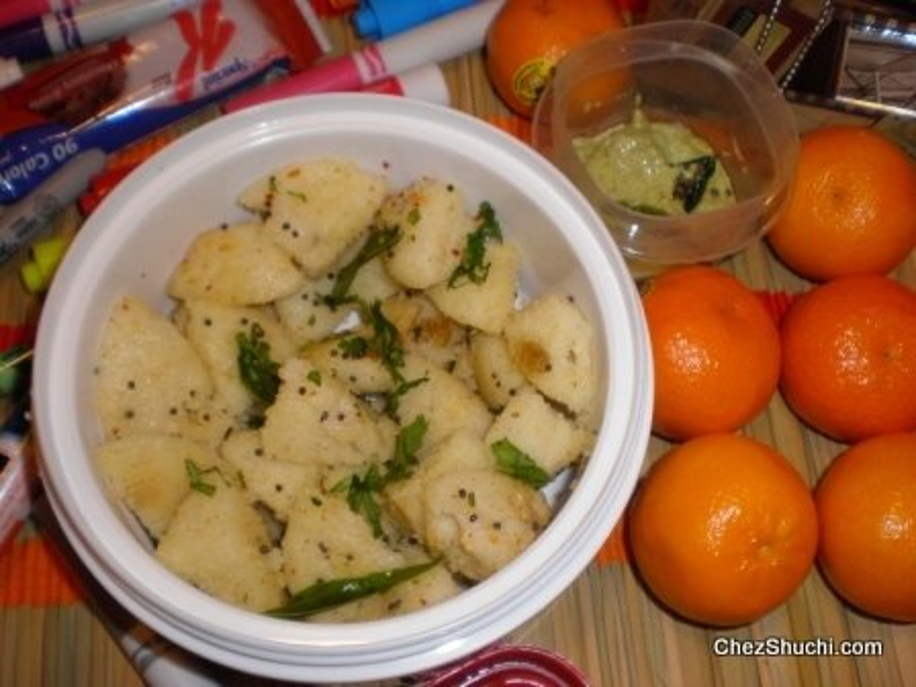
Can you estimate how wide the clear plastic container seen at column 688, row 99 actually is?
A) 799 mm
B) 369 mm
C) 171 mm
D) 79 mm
D) 79 mm
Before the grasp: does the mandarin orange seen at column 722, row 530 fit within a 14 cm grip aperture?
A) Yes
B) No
A) Yes
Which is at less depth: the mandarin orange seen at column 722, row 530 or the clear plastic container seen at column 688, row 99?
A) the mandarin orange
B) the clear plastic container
A) the mandarin orange
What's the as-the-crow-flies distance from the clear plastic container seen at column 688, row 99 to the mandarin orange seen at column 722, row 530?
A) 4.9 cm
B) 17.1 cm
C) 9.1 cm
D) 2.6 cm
B) 17.1 cm
